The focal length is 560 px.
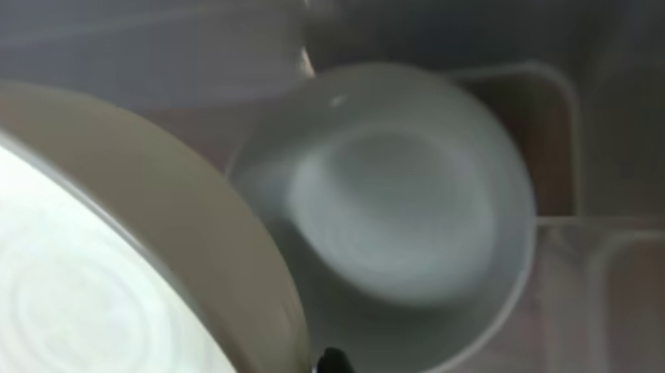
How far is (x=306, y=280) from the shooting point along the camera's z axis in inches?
9.87

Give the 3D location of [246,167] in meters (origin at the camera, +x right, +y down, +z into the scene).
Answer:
(-0.039, -0.009, 0.251)

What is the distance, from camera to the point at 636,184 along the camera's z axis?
9.10 inches

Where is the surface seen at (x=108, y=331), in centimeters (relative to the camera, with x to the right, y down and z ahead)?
(-4.9, 3.2, 11.8)

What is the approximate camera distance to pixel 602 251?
23.2 cm

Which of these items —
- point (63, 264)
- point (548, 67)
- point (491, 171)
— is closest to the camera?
point (63, 264)

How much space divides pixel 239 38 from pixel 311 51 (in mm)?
41

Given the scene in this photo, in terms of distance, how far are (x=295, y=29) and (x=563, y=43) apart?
0.125 metres

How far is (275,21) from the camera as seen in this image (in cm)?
28.5

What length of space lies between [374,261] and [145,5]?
0.640 ft

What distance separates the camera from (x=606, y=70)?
0.239m

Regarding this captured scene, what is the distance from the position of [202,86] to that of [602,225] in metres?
0.203

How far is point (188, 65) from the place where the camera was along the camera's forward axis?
11.68 inches

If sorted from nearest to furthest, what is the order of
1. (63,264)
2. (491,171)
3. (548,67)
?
1. (63,264)
2. (491,171)
3. (548,67)

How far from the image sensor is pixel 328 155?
9.40 inches

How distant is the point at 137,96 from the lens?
0.998 feet

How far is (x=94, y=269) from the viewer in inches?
4.44

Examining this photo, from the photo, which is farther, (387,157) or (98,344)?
(387,157)

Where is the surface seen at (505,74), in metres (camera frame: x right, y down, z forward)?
(0.076, -0.050, 0.250)

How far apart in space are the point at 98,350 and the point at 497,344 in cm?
17.4

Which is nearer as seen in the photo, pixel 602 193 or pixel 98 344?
pixel 98 344

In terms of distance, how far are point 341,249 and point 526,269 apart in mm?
77

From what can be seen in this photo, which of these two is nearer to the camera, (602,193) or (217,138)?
(602,193)
